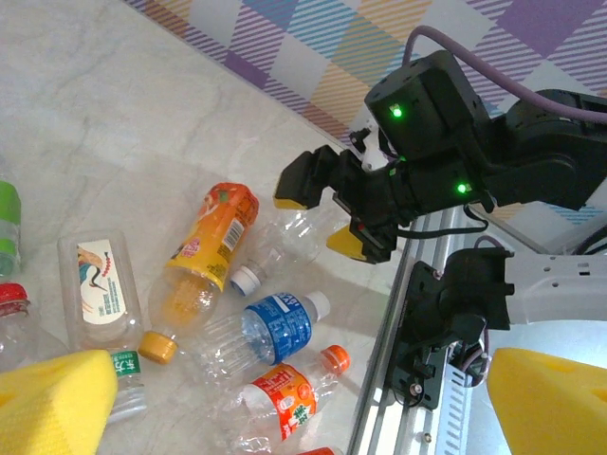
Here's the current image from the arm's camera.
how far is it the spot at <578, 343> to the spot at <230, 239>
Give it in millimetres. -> approximately 600 millimetres
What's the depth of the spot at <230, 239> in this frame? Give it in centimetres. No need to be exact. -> approximately 39 centimetres
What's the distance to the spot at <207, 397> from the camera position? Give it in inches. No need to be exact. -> approximately 14 inches
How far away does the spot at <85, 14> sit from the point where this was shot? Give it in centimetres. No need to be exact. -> approximately 56 centimetres
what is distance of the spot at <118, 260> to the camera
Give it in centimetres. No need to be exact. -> approximately 33 centimetres
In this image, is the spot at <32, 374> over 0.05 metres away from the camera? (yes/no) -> yes
